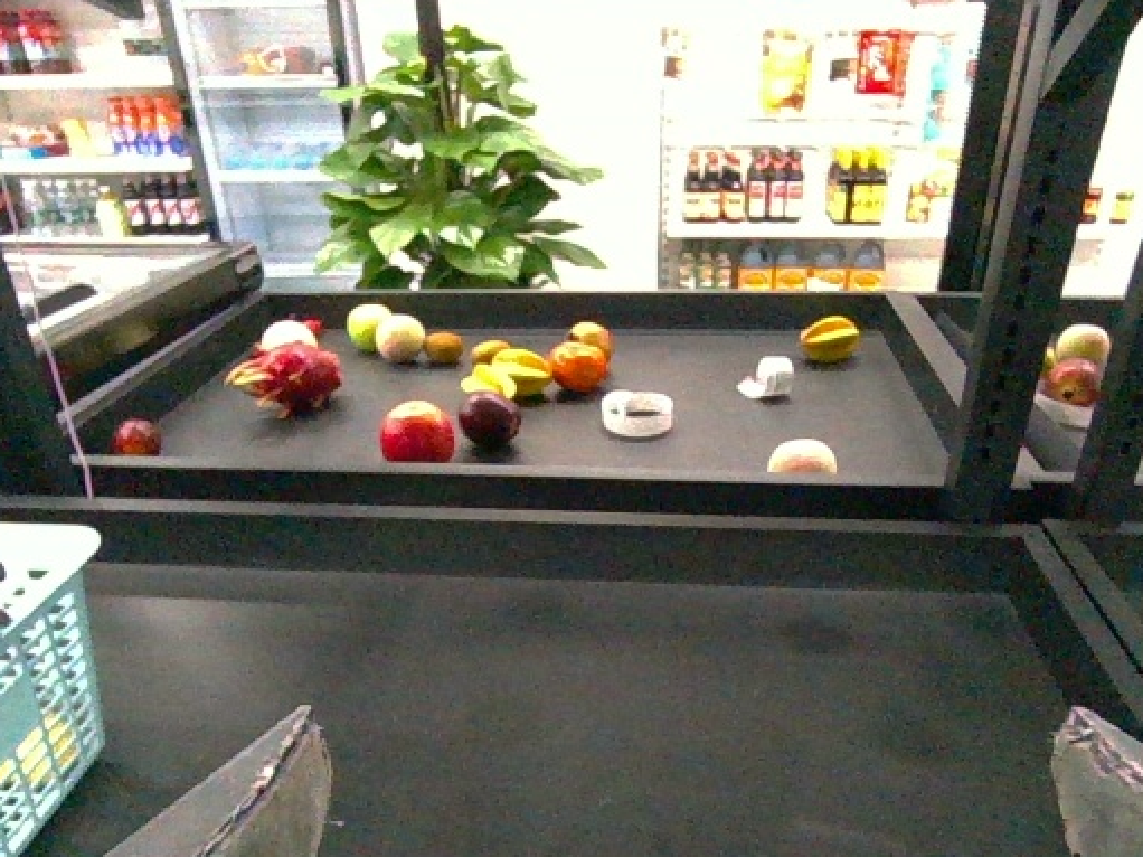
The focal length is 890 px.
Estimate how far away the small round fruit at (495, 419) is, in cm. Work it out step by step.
Actual size ≈ 8.0 cm
Edge pixels: (459, 419), (520, 419)
Size in the image = 520 - 459 = 61 px
Depth = focal length * actual size / size in the image = 890 * 8.0 / 61 = 116.7 cm
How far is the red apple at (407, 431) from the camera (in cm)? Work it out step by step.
Actual size ≈ 8.8 cm
Edge pixels: (381, 431), (452, 431)
Size in the image = 452 - 381 = 71 px
Depth = focal length * actual size / size in the image = 890 * 8.8 / 71 = 110.3 cm
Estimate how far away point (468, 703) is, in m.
0.760
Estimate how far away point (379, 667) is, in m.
0.802
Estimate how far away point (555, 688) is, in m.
0.775
